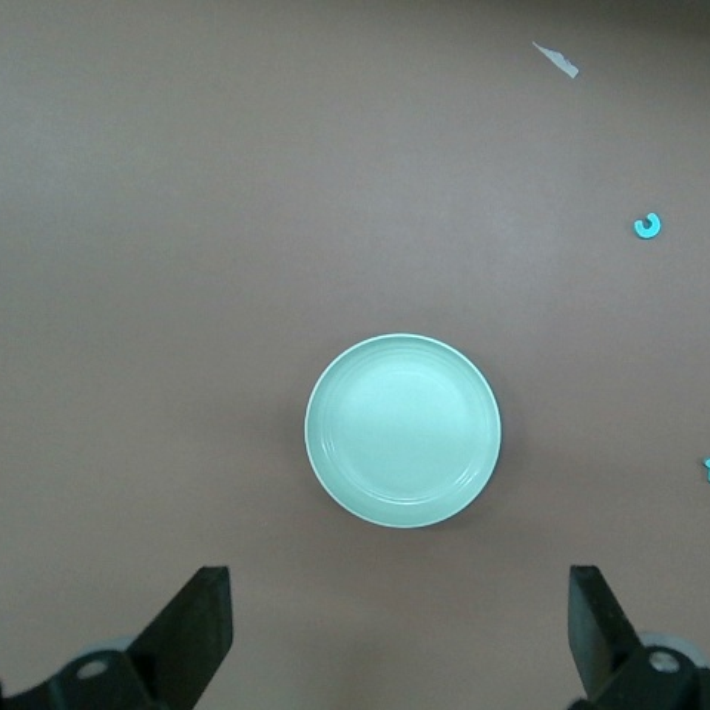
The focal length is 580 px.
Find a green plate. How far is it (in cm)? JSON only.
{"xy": [401, 417], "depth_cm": 59.6}
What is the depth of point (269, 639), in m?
0.626
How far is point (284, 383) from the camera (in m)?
0.602
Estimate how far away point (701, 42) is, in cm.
55.1
